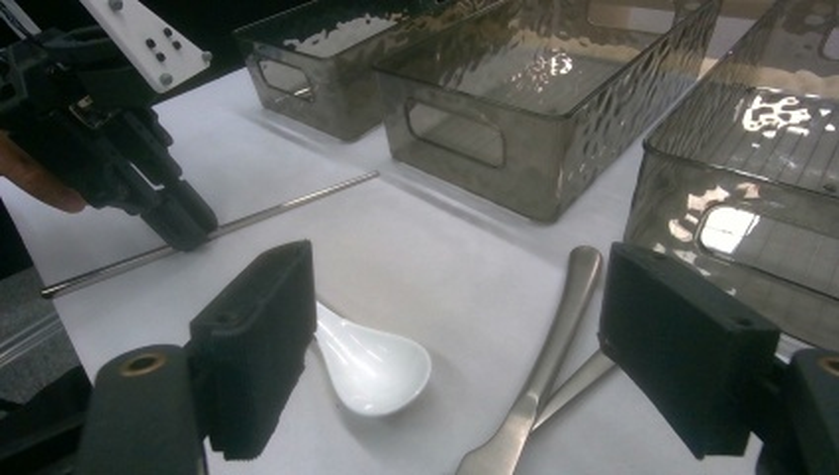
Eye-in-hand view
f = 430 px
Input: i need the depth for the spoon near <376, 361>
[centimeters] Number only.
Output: 21.9
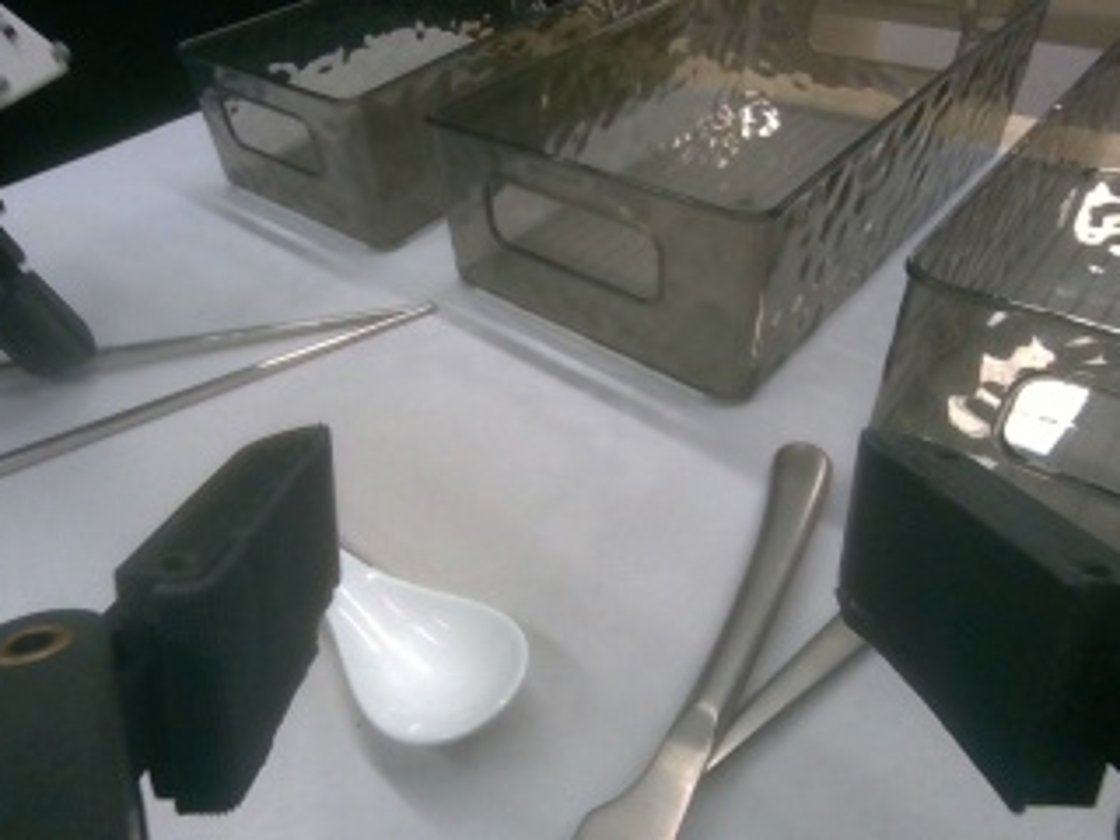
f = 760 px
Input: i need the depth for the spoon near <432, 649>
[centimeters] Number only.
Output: 21.5
